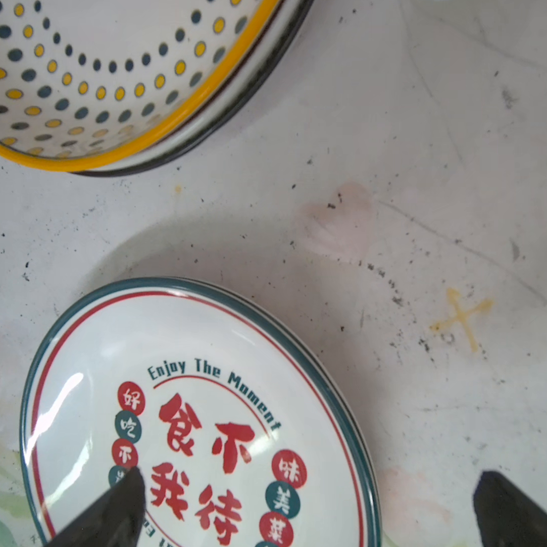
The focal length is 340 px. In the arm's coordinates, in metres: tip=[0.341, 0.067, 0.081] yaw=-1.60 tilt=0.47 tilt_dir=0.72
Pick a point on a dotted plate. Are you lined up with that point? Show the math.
Dotted plate: at (65, 85)
Going straight down, the gripper lands at: (341, 420)
Error right in the picture ≈ -0.127 m
Error up in the picture ≈ 0.130 m
Picture right, in the arm's axes = (cos(yaw), sin(yaw)) = (cos(-1.60), sin(-1.60)) = (-0.029, -1.000)
Picture up, in the arm's axes = (-sin(yaw), cos(yaw)) = (1.000, -0.029)
Move = error right × picture right + error up × picture up = -0.127 × (-0.029, -1.000) + 0.130 × (1.000, -0.029) = (0.134, 0.123) m
Goal = tip + move = (0.341, 0.067) + (0.134, 0.123) = (0.475, 0.190) m
Length of the move = √(0.134² + 0.123²) = 0.182 m
Lined up (within 0.02 m)? 0.182 ≥ 0.02, so no
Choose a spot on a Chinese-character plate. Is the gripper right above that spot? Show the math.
Chinese-character plate: at (177, 386)
Going straight down, the gripper lands at: (341, 420)
Error right in the picture ≈ -0.091 m
Error up in the picture ≈ -0.004 m
Picture right, in the arm's axes = (cos(yaw), sin(yaw)) = (cos(-1.60), sin(-1.60)) = (-0.029, -1.000)
Picture up, in the arm's axes = (-sin(yaw), cos(yaw)) = (1.000, -0.029)
Move = error right × picture right + error up × picture up = -0.091 × (-0.029, -1.000) + (-0.004) × (1.000, -0.029) = (-0.001, 0.091) m
Goal = tip + move = (0.341, 0.067) + (-0.001, 0.091) = (0.340, 0.158) m
Length of the move = √((-0.001)² + 0.091²) = 0.091 m
Lined up (within 0.02 m)? 0.091 ≥ 0.02, so no
